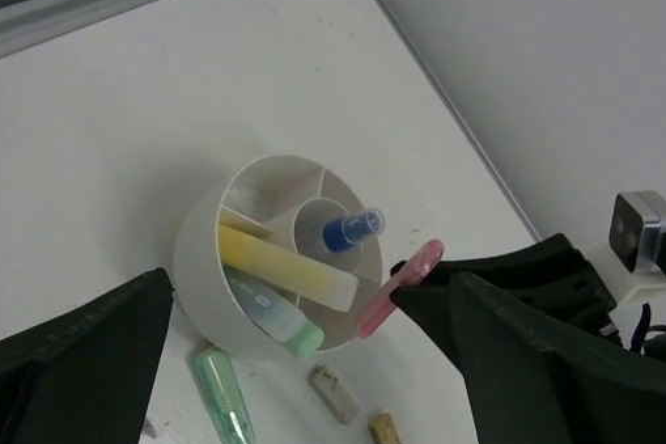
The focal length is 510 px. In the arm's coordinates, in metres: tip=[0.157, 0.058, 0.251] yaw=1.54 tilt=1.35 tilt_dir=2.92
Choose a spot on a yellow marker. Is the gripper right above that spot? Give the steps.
Yellow marker: pixel (283, 267)
Going straight down, the gripper lands at: (63, 375)
Offset right in the picture ≈ 0.086 m
Offset up in the picture ≈ 0.060 m
Picture right, in the arm's axes = (cos(yaw), sin(yaw)) = (cos(1.54), sin(1.54)) = (0.031, 1.000)
Picture up, in the arm's axes = (-sin(yaw), cos(yaw)) = (-1.000, 0.031)
Move = offset right * picture right + offset up * picture up = 0.086 * (0.031, 1.000) + 0.060 * (-1.000, 0.031) = (-0.057, 0.088) m
Goal = tip + move = (0.157, 0.058) + (-0.057, 0.088) = (0.100, 0.146) m
Distance to move = sqrt((-0.057)^2 + 0.088^2) = 0.105 m
Lined up (within 0.02 m)? 0.105 >= 0.02, so no
